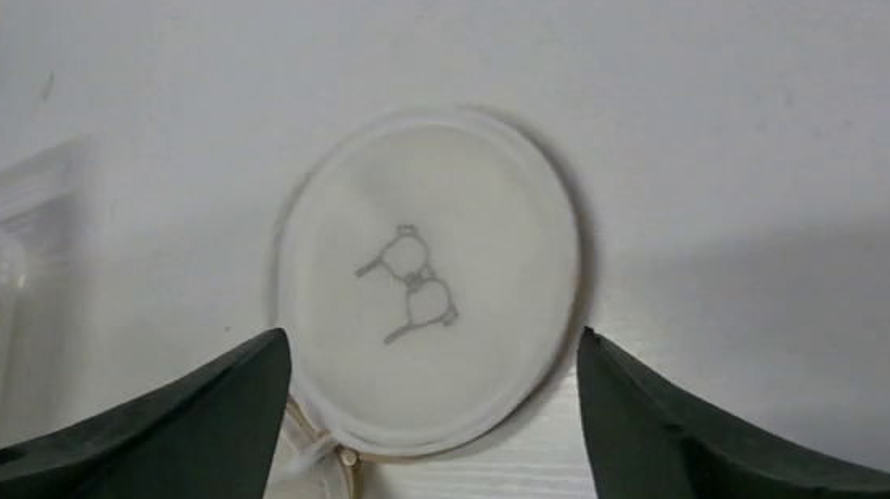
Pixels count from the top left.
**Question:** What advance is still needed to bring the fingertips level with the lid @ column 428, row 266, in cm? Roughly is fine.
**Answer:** 11 cm.

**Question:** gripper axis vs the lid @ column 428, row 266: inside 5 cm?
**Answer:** No.

